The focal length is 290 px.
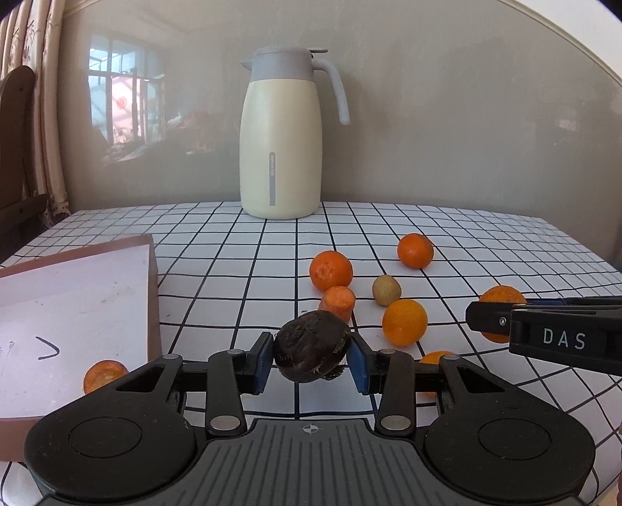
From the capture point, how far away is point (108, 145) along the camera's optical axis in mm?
479

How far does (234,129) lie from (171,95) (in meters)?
0.156

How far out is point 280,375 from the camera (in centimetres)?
18.1

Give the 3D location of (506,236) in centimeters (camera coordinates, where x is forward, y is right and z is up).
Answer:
(42.3, 34.0, 5.7)

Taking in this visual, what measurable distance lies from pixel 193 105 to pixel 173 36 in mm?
169

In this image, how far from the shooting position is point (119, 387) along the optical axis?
68 millimetres

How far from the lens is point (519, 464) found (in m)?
0.038

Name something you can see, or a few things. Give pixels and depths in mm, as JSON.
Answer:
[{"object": "dark brown round fruit", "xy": [310, 347], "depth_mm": 129}]

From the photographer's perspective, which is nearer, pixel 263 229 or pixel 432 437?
pixel 432 437

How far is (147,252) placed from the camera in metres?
0.264

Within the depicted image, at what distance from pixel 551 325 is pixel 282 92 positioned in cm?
40.3

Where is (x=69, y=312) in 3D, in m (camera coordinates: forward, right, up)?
(0.208, -0.234, -0.042)

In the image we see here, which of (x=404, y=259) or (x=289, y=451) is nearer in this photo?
(x=289, y=451)

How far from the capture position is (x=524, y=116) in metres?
0.468

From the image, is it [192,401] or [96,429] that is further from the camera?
[192,401]

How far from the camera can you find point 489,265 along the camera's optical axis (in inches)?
12.86

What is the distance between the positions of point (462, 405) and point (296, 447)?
43 mm

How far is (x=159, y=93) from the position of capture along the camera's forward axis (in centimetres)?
44.4
